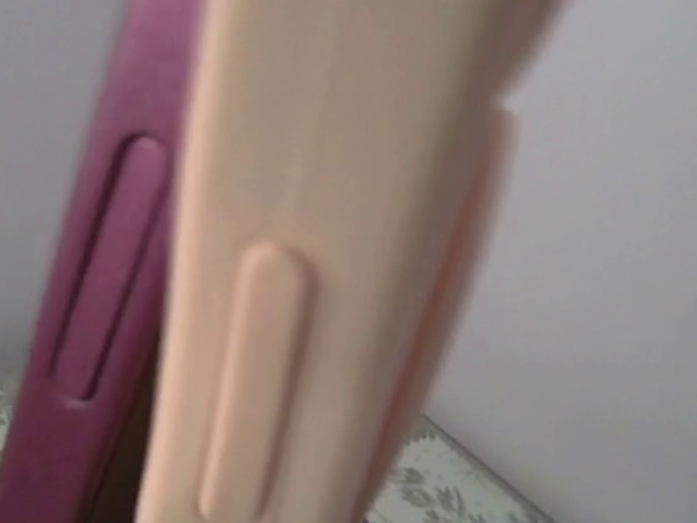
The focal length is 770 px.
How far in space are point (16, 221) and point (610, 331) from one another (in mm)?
559

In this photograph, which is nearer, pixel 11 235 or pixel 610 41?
pixel 610 41

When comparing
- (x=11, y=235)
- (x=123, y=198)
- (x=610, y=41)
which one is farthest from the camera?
(x=11, y=235)

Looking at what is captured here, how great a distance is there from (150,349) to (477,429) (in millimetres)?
558

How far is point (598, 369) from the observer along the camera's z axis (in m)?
0.445

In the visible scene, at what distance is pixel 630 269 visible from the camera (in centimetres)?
39.5

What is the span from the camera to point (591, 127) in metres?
0.376

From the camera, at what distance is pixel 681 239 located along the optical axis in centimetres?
36.2

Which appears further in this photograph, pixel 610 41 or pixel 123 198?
pixel 610 41

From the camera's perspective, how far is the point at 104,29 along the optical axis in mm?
700

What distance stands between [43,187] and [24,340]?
172mm

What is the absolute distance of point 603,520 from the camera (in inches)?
19.79

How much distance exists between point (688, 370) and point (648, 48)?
159 mm

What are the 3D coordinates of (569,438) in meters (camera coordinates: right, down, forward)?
(0.136, 0.110, 0.496)

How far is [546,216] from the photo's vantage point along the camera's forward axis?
42.7 cm

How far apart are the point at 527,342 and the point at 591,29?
0.672ft

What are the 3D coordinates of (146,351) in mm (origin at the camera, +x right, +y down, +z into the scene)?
(-14, 6, 50)

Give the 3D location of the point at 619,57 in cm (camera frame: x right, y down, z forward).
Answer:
(11.5, -8.8, 34.7)

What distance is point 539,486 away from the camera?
0.547 metres

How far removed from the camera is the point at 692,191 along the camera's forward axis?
0.346 m

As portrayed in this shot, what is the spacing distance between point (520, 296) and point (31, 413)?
1.435 ft

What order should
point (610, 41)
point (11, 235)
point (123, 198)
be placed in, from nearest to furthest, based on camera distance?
point (123, 198)
point (610, 41)
point (11, 235)
